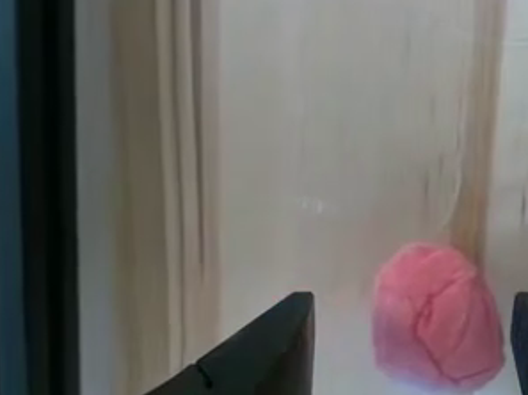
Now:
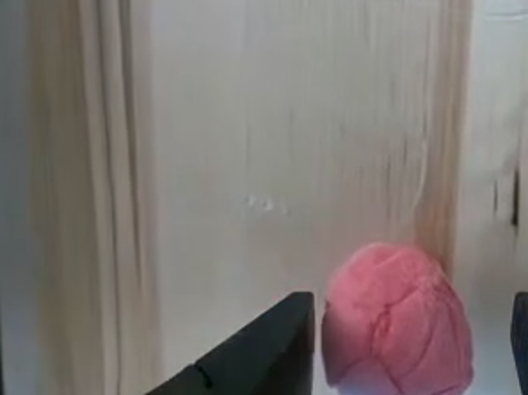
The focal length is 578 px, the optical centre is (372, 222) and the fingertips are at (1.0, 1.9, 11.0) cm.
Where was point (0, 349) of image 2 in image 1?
[79, 333]
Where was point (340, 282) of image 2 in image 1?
[386, 276]
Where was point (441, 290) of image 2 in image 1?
[475, 285]
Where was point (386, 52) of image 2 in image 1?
[426, 75]
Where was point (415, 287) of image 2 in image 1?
[452, 281]
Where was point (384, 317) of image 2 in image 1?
[427, 307]
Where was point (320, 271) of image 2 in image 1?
[365, 266]
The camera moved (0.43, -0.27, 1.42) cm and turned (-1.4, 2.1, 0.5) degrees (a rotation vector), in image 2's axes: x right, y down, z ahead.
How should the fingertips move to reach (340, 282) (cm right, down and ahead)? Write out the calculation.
In image 1: (386, 276)
Lens distortion: small
With the camera's turn undone = (386, 276) rotated by (1.4, -2.1, -0.5) degrees = (365, 262)
Disparity in x = 365 - 340 = 25 px
Pixels from centre = 365 - 372 = -7 px
Depth = (focal length * move right - pixels from centre * move ahead) / disparity = (578 * 0.43 - (-7) * 1.42) / 25 = (248.54 - (-9.94)) / 25 = 258.48 / 25 = 10.3 cm
Right of the camera = (x - centre x) * depth / focal length = (340 - 372) * 10.3 / 578 = -0.6 cm
Down from the camera = (y - centre y) * depth / focal length = (282 - 222) * 10.3 / 578 = 1.1 cm
Offset = (right, down, depth) - fingertips = (-0.6, 1.1, 10.3) - (1.0, 1.9, 11.0) = (-1.6, -0.8, -0.7) cm
Is that point where the fingertips would close? yes
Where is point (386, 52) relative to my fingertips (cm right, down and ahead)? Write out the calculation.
In image 1: (426, 75)
Lens distortion: small
With the camera's turn undone = (426, 75) rotated by (1.4, -2.1, -0.5) degrees = (404, 60)
Disparity in x = 404 - 386 = 18 px
Pixels from centre = 404 - 372 = 32 px
Depth = (focal length * move right - pixels from centre * move ahead) / disparity = (578 * 0.43 - 32 * 1.42) / 18 = (248.54 - 45.44) / 18 = 203.1 / 18 = 11.3 cm
Right of the camera = (x - centre x) * depth / focal length = (386 - 372) * 11.3 / 578 = 0.3 cm
Down from the camera = (y - centre y) * depth / focal length = (52 - 222) * 11.3 / 578 = -3.3 cm
Offset = (right, down, depth) - fingertips = (0.3, -3.3, 11.3) - (1.0, 1.9, 11.0) = (-0.7, -5.2, 0.3) cm
Is that point where the fingertips would close? no
